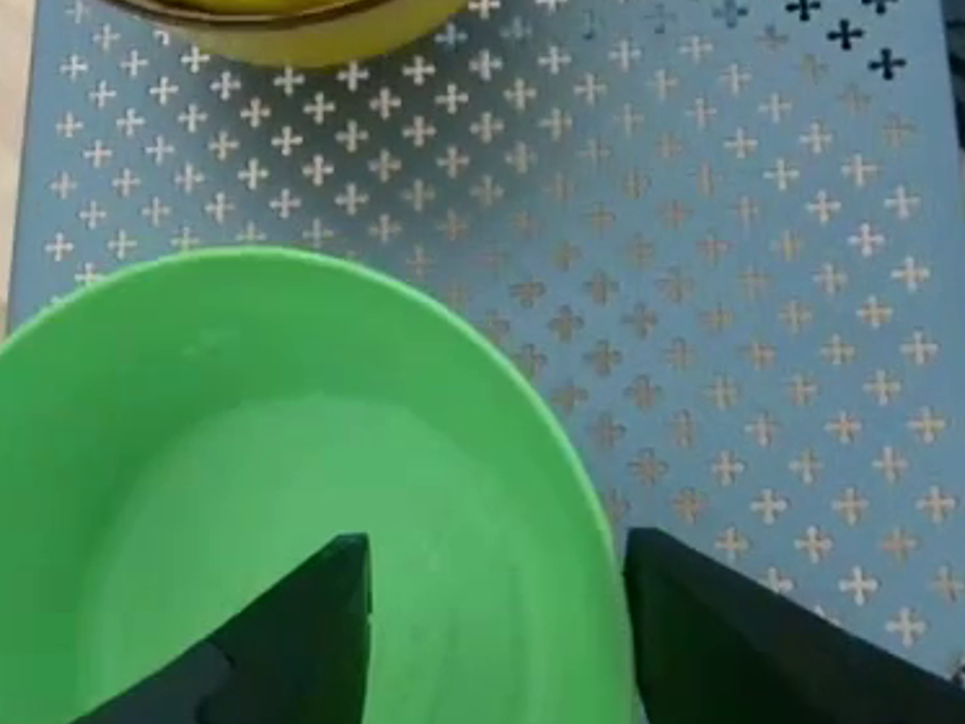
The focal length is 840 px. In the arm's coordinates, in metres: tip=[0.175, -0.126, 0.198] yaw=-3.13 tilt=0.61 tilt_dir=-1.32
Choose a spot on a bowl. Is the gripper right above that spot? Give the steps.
Bowl: at (322, 37)
Where the gripper would land: (537, 598)
Error right in the picture ≈ -0.033 m
Error up in the picture ≈ 0.101 m
Picture right, in the arm's axes = (cos(yaw), sin(yaw)) = (cos(-3.13), sin(-3.13)) = (-1.000, -0.012)
Picture up, in the arm's axes = (-sin(yaw), cos(yaw)) = (0.012, -1.000)
Move = error right · picture right + error up · picture up = -0.033 · (-1.000, -0.012) + 0.101 · (0.012, -1.000) = (0.034, -0.101) m
New position = tip + move = (0.175, -0.126) + (0.034, -0.101) = (0.209, -0.227) m
Length of the move = √(0.034² + (-0.101)²) = 0.107 m
Lined up (within 0.02 m)? 0.107 ≥ 0.02, so no
